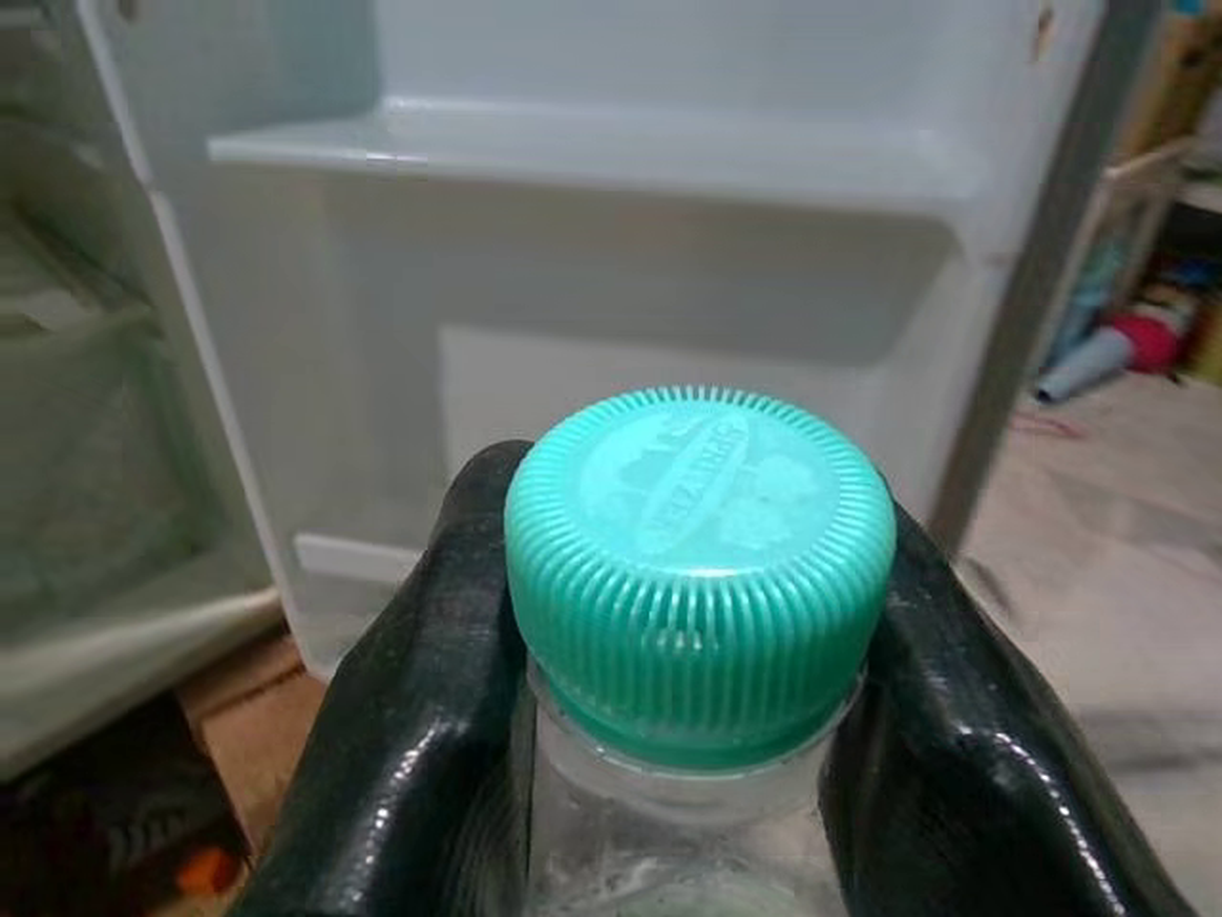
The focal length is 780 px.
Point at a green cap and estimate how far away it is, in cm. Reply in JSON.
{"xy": [701, 533], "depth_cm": 6.1}
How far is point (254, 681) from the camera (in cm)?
61.4
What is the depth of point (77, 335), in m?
0.522
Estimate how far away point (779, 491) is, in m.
0.065
